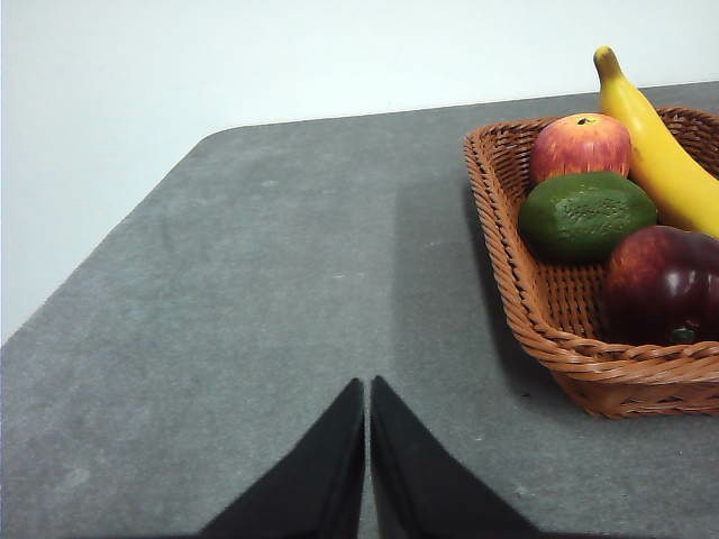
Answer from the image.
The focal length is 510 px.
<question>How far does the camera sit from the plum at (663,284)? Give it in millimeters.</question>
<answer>236 mm</answer>
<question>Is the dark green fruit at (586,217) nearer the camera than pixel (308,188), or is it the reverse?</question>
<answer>the dark green fruit at (586,217)</answer>
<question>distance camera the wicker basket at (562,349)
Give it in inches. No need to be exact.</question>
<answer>8 in</answer>
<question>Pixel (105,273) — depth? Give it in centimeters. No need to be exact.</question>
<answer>41 cm</answer>
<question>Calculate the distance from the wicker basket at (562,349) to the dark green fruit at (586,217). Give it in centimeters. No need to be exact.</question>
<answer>13 cm</answer>
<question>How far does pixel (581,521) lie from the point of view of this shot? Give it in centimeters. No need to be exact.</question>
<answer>21 cm</answer>
